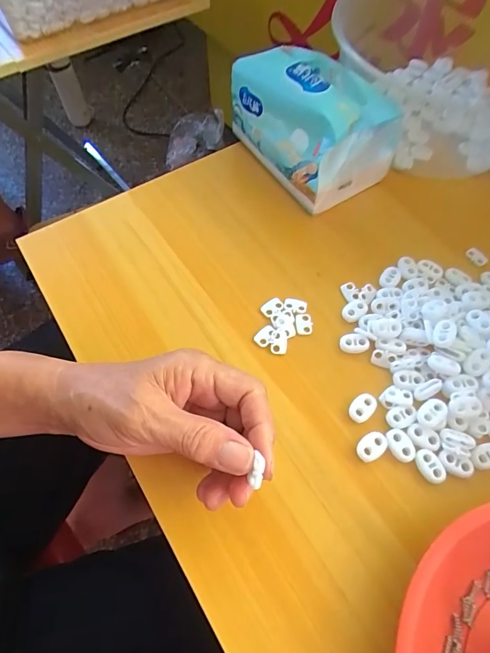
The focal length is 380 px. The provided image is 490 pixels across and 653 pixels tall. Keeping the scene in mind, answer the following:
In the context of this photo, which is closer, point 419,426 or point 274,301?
point 419,426

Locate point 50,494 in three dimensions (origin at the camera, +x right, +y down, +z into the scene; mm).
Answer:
(-214, 185, 416)

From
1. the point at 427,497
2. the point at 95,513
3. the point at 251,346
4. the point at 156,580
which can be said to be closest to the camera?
the point at 427,497

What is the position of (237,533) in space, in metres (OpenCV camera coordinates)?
(-0.005, 0.132, 0.241)

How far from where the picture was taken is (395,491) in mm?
248

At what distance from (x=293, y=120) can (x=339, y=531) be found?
318mm

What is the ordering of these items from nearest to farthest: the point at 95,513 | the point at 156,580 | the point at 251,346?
the point at 251,346 → the point at 156,580 → the point at 95,513

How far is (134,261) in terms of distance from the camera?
13.44 inches

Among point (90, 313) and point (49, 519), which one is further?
point (49, 519)

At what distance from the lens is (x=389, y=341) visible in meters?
0.291

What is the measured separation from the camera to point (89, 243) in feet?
1.139

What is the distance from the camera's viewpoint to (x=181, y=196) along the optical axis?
1.198 feet

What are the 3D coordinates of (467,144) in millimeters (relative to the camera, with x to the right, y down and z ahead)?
(231, -189, 392)

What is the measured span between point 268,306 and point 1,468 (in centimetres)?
33.0

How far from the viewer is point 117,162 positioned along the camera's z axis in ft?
3.996

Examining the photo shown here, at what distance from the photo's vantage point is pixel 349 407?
0.272 m

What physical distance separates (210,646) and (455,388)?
0.299 metres

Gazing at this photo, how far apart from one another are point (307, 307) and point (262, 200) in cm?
11.5

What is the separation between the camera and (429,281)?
0.320 m

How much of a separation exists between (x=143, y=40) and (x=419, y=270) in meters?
1.415

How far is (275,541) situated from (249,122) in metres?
0.351

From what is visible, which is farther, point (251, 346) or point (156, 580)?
point (156, 580)

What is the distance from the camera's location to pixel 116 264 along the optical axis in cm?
34.0
